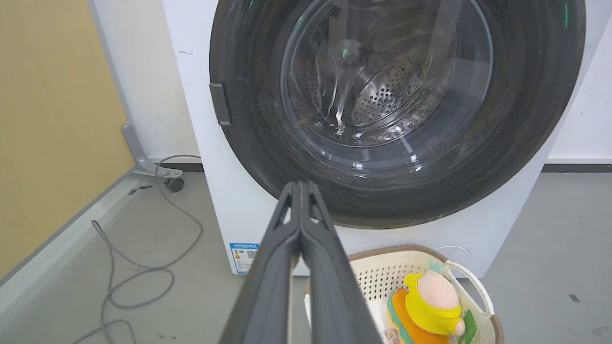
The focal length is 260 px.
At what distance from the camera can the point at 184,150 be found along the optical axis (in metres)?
1.088

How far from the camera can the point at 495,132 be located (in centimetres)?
38.3

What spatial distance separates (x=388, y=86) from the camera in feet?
1.468

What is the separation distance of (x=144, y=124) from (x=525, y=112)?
3.848 feet

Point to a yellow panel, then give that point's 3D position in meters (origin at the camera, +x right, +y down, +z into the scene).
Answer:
(29, 138), at (-0.727, -0.089, 0.656)

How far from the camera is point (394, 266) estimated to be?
1.855ft

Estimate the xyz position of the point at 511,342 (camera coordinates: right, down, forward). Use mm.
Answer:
(424, 352, 516)

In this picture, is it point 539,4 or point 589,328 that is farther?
point 589,328

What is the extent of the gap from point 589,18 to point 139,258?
1066 mm

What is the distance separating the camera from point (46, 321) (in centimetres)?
59.0

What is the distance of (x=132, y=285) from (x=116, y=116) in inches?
24.32

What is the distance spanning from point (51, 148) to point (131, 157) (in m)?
0.313

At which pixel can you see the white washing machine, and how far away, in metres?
[227,188], 0.507 metres

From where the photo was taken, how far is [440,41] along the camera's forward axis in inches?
15.39

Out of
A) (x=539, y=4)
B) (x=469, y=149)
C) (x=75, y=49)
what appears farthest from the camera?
(x=75, y=49)

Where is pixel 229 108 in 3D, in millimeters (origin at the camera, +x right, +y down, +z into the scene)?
(-114, -93, 386)

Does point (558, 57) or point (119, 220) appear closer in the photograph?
point (558, 57)

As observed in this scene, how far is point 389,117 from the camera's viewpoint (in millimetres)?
473

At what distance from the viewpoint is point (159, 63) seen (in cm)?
91.7
